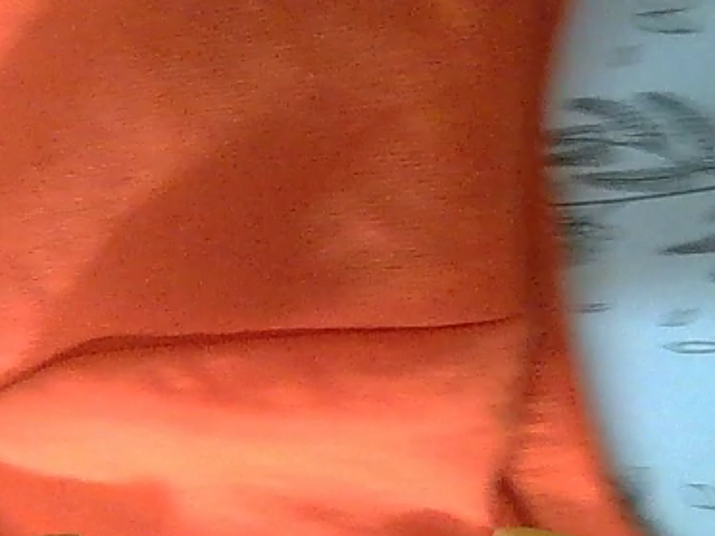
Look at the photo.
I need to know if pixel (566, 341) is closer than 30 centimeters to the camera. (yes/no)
Yes
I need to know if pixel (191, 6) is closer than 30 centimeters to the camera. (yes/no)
Yes
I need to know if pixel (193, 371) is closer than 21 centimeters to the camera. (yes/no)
Yes
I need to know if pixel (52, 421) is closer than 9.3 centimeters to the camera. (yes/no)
No
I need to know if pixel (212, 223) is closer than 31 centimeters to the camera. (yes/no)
Yes
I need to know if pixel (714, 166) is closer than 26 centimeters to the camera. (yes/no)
Yes
